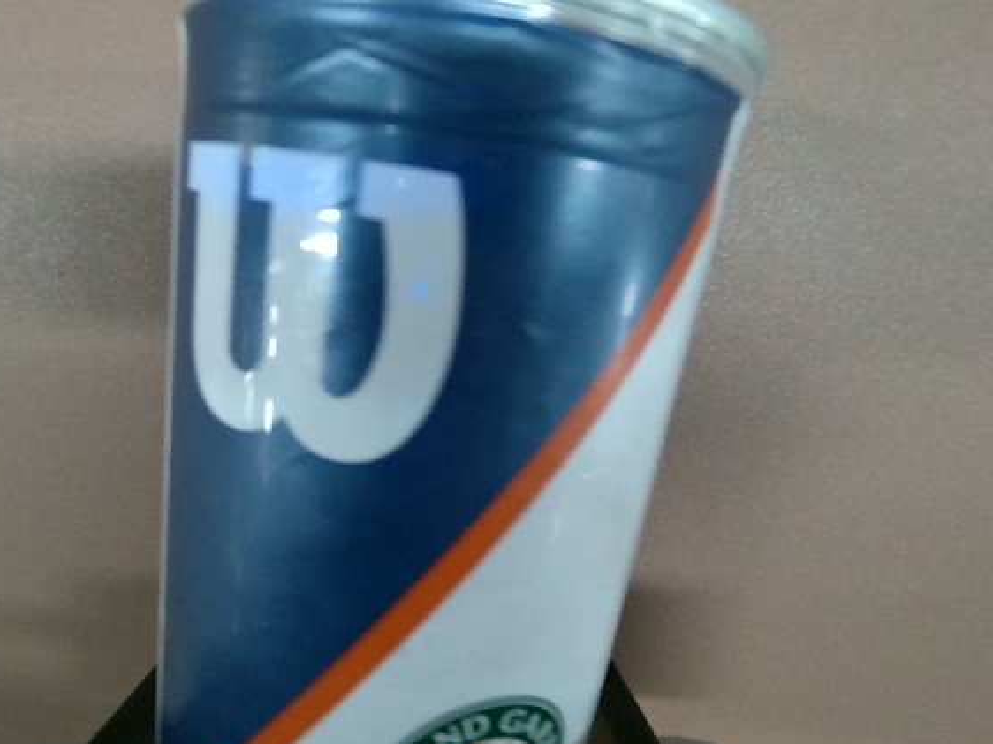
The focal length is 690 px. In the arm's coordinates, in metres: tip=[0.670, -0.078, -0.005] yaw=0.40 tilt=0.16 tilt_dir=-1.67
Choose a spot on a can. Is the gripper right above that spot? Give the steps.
Can: pixel (449, 204)
Where the gripper would land: (387, 675)
Gap right in the image ≈ 0.017 m
Gap up in the image ≈ 0.105 m
Image right, in the arm's axes = (cos(yaw), sin(yaw)) = (cos(0.40), sin(0.40)) = (0.921, 0.389)
Image up, in the arm's axes = (-sin(yaw), cos(yaw)) = (-0.389, 0.921)
Move = gap right * image right + gap up * image up = 0.017 * (0.921, 0.389) + 0.105 * (-0.389, 0.921) = (-0.025, 0.103) m
New position = tip + move = (0.670, -0.078) + (-0.025, 0.103) = (0.645, 0.025) m
Distance to move = sqrt((-0.025)^2 + 0.103^2) = 0.106 m
Lined up (within 0.02 m)? 0.106 >= 0.02, so no
